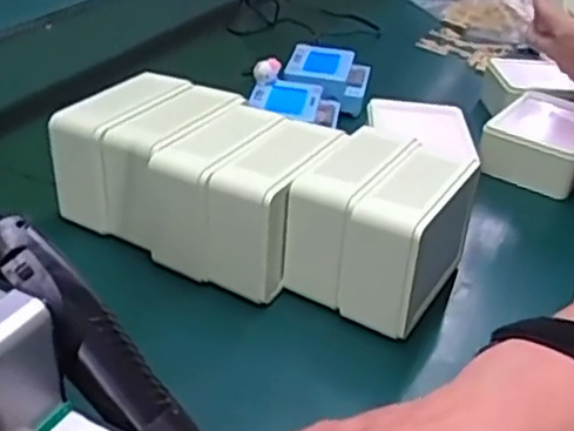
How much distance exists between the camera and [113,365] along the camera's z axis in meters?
0.394

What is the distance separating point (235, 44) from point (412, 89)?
10.95 inches

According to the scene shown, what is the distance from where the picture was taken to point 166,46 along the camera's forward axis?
3.814 ft

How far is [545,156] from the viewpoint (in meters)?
0.759

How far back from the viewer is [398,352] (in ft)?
1.888

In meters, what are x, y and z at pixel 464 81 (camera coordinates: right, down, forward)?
(0.255, -0.192, 1.102)

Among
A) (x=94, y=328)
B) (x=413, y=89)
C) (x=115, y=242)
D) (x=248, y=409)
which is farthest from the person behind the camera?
(x=413, y=89)

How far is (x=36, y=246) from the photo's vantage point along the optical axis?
1.327 ft

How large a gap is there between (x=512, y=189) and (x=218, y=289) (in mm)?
357

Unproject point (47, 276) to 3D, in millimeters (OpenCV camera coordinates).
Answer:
(-124, 32, 396)

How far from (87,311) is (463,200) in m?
0.310

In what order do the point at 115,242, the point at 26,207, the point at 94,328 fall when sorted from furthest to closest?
the point at 26,207 → the point at 115,242 → the point at 94,328

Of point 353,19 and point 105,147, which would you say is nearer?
point 105,147

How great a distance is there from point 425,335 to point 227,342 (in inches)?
6.04

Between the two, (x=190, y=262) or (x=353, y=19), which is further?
(x=353, y=19)

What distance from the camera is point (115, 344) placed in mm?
399

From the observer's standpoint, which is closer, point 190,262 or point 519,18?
point 190,262

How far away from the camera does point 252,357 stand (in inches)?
22.96

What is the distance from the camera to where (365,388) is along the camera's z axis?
0.571m

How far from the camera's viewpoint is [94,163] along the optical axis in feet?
2.061

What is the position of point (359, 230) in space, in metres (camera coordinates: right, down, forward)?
(0.052, 0.011, 0.546)

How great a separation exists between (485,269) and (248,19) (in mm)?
630

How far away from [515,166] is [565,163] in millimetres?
51
